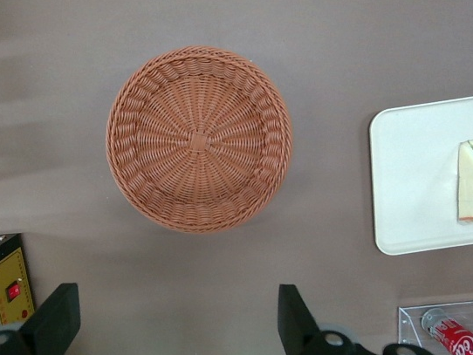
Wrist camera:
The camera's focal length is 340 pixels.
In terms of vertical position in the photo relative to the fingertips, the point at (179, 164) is further up.
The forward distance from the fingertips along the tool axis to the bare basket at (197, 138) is 42.2 cm.
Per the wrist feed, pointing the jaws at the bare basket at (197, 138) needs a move up.
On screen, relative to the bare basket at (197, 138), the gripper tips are lower.
